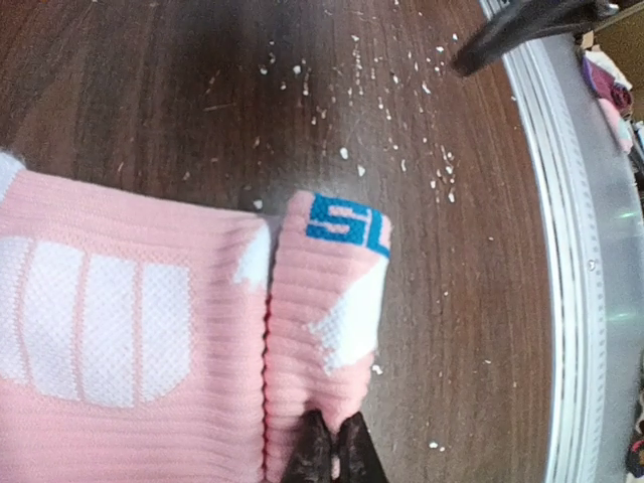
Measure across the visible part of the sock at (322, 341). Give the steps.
Actual span ≈ 2.9 cm
Edge pixels: (268, 334), (375, 349)
Apparent span = √((375 - 268)² + (349 - 334)²) = 108 px
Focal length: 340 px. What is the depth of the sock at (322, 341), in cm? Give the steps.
Distance from the camera = focal length × actual span / apparent span = 340 × 2.9 / 108 = 9.1 cm
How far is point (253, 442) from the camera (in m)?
0.082
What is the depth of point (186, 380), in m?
0.079
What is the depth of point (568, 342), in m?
0.205
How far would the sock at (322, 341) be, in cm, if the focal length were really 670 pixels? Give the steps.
Distance from the camera = focal length × actual span / apparent span = 670 × 2.9 / 108 = 18.0 cm
